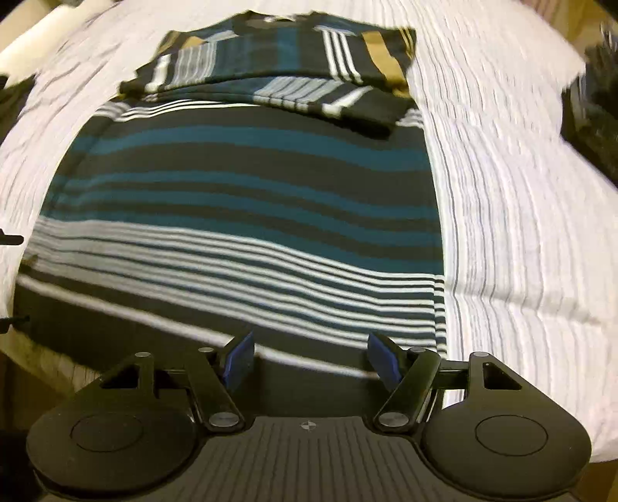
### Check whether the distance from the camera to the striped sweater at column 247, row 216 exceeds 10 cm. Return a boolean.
True

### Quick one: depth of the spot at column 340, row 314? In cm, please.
17.1 cm

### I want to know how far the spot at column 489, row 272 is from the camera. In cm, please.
17.1 cm

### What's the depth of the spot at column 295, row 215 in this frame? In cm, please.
19.2 cm

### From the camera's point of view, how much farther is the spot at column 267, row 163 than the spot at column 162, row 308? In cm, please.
3.6 cm

